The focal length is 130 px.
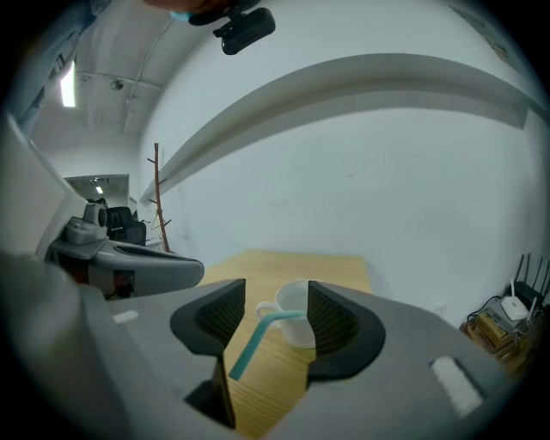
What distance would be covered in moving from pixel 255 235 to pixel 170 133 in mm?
1149

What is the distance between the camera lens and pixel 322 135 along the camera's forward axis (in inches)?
17.83

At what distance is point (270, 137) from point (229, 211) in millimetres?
470

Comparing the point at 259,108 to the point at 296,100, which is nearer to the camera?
the point at 296,100

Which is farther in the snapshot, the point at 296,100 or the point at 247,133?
the point at 247,133

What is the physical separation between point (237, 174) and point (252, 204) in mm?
193

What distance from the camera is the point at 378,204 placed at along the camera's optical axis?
1.296 ft

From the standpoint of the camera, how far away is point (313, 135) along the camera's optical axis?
0.470 m

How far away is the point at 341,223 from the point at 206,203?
85.7 cm

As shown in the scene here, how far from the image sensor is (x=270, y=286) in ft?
1.179

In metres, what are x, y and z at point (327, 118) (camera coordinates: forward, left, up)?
(0.429, -0.209, 0.406)

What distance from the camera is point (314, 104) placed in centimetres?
43.9

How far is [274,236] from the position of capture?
62.3 centimetres

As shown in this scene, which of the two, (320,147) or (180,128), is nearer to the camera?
(320,147)

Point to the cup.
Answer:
(296,332)

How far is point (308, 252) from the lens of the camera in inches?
21.55

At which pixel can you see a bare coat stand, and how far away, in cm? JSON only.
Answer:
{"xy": [157, 198], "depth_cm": 88.8}

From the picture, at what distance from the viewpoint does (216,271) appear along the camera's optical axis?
1.576 feet

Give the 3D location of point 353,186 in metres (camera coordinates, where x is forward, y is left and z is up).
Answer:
(0.431, -0.286, 0.119)
